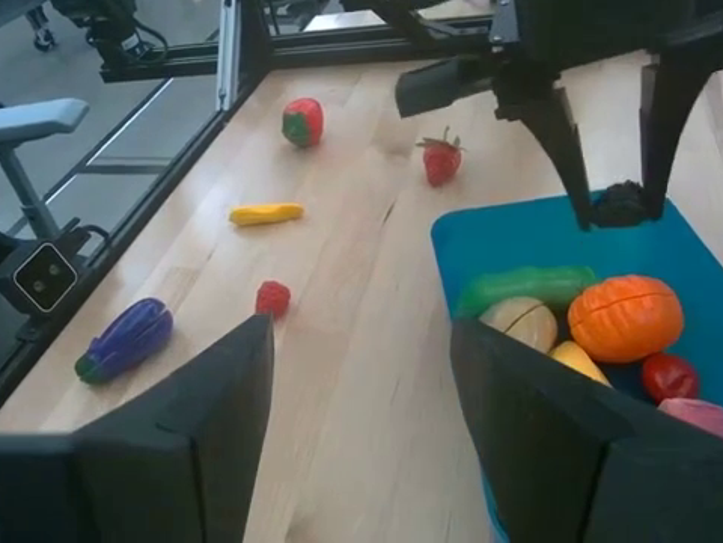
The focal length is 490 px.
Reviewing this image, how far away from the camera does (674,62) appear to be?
22.1cm

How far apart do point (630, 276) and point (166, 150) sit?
8.779 ft

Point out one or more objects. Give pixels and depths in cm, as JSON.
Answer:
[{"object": "dark berry", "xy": [616, 202], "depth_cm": 25.7}]

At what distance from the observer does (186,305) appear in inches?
14.94

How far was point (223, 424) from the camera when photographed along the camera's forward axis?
0.219 feet

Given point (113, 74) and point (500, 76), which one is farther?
point (113, 74)

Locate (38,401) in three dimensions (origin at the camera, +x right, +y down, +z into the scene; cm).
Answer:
(-23.4, 9.4, 33.4)

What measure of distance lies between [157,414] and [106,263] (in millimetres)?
426

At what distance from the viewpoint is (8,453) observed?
0.108 feet

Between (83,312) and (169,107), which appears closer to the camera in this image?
(83,312)

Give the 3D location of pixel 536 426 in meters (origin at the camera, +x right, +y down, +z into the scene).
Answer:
(0.026, 0.023, 0.077)

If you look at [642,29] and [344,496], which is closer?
[642,29]

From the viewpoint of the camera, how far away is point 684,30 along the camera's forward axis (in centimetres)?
21.6

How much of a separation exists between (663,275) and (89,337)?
396 mm

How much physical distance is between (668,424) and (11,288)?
421 millimetres

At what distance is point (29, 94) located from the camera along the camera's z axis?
343.6 cm

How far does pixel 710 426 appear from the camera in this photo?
23.9 centimetres

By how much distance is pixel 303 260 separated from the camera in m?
0.395
